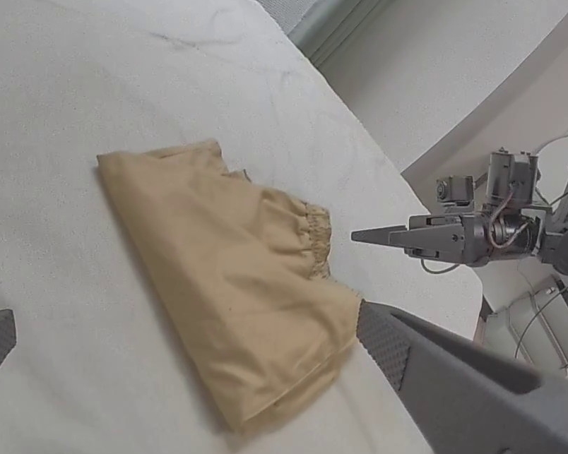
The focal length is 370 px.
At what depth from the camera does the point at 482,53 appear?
1.70 meters

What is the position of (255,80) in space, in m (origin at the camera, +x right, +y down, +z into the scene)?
(-0.053, -0.316, 0.756)

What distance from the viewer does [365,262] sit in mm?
624

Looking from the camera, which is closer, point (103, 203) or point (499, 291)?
point (103, 203)

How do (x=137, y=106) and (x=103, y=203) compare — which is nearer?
(x=103, y=203)

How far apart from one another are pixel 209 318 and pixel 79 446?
0.13 m

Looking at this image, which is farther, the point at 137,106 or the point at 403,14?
the point at 403,14

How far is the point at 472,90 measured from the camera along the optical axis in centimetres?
177.5

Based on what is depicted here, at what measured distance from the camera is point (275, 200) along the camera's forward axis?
17.61 inches

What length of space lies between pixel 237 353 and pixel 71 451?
0.13 meters

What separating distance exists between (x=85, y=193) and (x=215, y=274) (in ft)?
0.43

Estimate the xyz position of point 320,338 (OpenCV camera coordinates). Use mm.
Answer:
(35, 100, 342)

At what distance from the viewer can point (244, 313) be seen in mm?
299

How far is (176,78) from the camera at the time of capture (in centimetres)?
50.7

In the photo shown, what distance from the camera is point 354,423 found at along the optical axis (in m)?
0.40

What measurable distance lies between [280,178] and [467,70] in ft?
5.53

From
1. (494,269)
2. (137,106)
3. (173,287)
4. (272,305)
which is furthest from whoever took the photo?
(494,269)

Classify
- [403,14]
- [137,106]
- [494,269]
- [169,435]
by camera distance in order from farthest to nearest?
[494,269] → [403,14] → [137,106] → [169,435]

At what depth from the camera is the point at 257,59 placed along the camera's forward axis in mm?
863

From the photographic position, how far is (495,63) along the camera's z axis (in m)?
1.69

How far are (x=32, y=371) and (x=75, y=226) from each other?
120 mm

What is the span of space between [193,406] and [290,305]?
11.6 centimetres

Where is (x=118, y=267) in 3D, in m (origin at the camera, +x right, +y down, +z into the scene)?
(-0.130, 0.038, 0.279)
